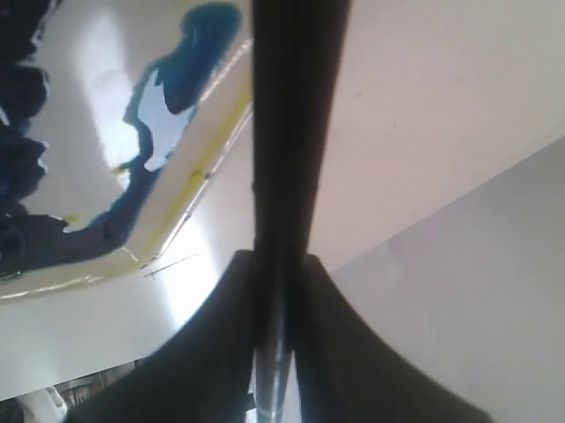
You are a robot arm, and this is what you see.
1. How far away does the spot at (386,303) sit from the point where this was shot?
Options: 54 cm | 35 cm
54 cm
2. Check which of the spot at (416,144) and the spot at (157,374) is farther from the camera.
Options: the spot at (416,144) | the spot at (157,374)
the spot at (416,144)
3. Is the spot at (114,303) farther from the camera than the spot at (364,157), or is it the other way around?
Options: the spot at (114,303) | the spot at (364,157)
the spot at (114,303)
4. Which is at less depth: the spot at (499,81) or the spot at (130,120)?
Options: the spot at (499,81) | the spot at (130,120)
the spot at (130,120)
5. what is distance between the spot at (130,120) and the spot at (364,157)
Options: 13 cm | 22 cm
13 cm
